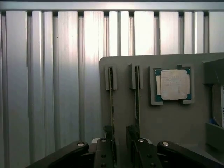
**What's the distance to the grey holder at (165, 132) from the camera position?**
Roughly 21.1 cm.

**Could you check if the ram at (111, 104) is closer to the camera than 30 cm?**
yes

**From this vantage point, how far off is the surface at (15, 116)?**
Roughly 21.1 cm from the viewpoint.

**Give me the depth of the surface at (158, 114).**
Approximately 21.0 cm.

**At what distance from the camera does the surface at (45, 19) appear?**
I'd estimate 21.3 cm.

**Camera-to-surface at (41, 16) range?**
Maybe 21.3 cm.

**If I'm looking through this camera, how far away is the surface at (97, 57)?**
21.5 cm from the camera.

